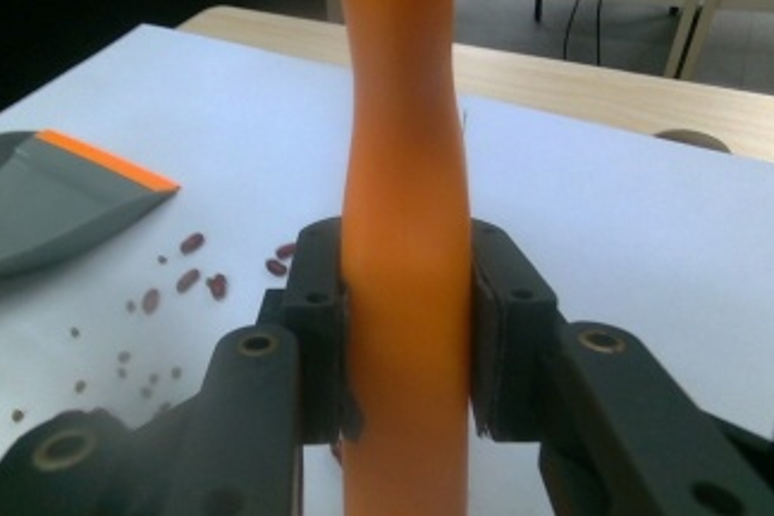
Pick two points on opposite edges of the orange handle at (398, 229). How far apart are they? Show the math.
Actual size ≈ 2.1 cm
Opposite edges: (342, 230), (468, 228)
Size in the image = sqrt((468 - 342)^2 + (230 - 228)^2) = 126 px
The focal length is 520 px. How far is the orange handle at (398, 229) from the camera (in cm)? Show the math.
Distance from the camera = focal length * actual size / size in the image = 520 * 2.1 / 126 = 8.7 cm
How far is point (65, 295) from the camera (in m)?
0.31
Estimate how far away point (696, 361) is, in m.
0.22
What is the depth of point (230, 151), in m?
0.39
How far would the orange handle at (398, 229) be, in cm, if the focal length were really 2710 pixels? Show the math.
Distance from the camera = focal length * actual size / size in the image = 2710 * 2.1 / 126 = 45.2 cm
